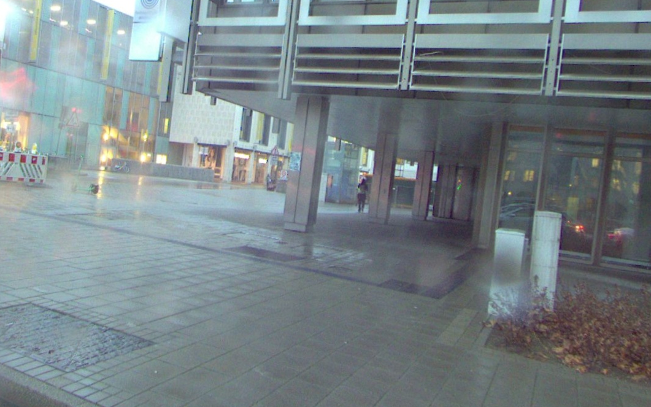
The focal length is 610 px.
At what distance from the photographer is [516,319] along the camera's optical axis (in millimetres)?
6754

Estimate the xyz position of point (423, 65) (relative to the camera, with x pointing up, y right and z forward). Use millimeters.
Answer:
(2767, 1981, 12979)

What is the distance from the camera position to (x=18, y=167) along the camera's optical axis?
18.5m

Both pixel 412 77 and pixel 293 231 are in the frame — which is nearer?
pixel 412 77

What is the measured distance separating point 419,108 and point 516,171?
8.13 meters

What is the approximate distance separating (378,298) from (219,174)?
237 ft

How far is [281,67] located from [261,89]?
4.72ft

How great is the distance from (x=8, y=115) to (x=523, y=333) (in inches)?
769

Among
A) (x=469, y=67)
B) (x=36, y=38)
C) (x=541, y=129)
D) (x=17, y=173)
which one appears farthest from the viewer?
(x=36, y=38)

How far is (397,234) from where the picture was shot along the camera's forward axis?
1688 centimetres

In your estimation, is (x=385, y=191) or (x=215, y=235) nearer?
(x=215, y=235)

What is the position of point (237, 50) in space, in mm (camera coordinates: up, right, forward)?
(3577, -2129, 14397)

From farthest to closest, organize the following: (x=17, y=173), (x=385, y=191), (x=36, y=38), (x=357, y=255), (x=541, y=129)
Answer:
(x=36, y=38), (x=385, y=191), (x=17, y=173), (x=541, y=129), (x=357, y=255)

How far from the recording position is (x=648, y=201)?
61.7 feet

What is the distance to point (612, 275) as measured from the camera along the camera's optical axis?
13464mm

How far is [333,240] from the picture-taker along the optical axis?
44.3 feet

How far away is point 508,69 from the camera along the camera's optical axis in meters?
12.5

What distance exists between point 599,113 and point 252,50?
7388mm

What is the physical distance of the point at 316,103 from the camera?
1417 centimetres

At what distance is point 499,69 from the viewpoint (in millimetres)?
12486

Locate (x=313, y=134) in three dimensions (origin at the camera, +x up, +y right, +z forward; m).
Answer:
(1.54, -0.32, 14.19)

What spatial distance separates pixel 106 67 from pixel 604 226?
60615 millimetres

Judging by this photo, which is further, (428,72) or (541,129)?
(541,129)
